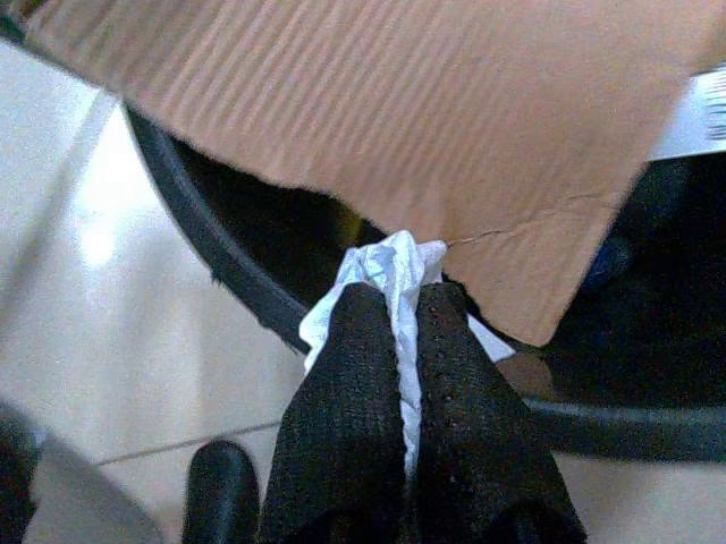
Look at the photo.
(1) Let me know the depth of the crumpled white tissue seen at (386, 262).
Solution: 95 mm
(2) Tell me how far into the scene the point at (101, 426) sits, measured from the camera.
Solution: 498 mm
(3) Is the point at (177, 353) at less than 760 mm from the camera? Yes or no?
Solution: yes
(4) which of the point at (309, 321) and the point at (179, 330) does the camera see from farther away
Solution: the point at (179, 330)
(5) what is distance of the point at (396, 280) to the camera
Solution: 89 mm
(6) What is the true 3D distance from the point at (101, 426) to the crumpled white tissue seen at (386, 262)?
Solution: 526 mm
